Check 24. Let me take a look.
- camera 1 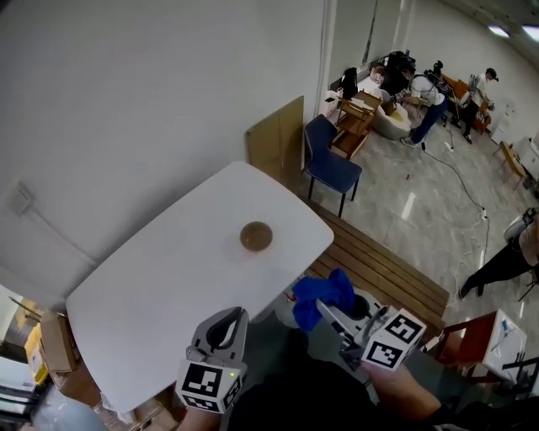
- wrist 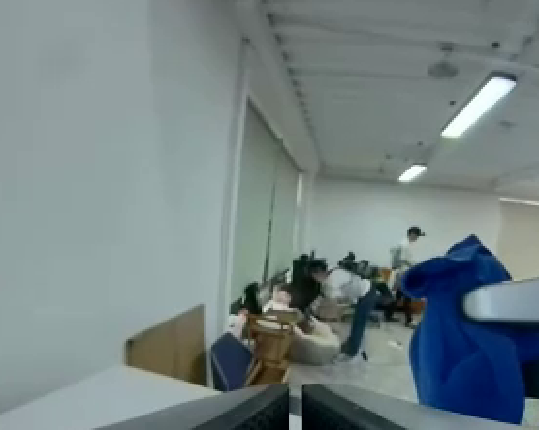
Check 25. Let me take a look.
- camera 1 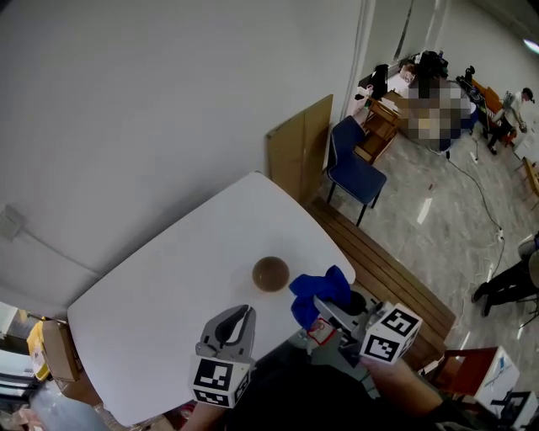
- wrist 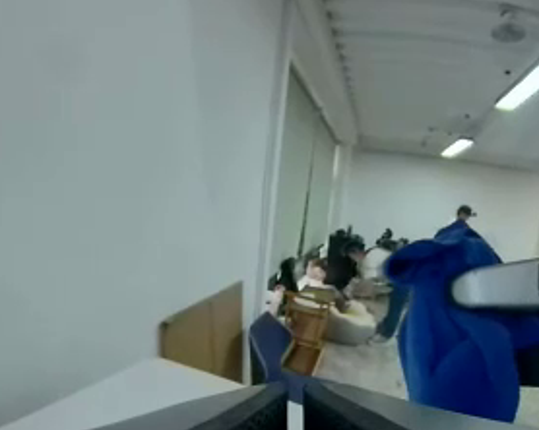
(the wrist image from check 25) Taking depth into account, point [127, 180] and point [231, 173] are 0.6 m apart.
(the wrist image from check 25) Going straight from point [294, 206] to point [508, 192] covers 4.1 m.
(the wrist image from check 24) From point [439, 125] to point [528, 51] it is 1.7 m.
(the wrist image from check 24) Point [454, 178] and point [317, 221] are 2.4 m apart.
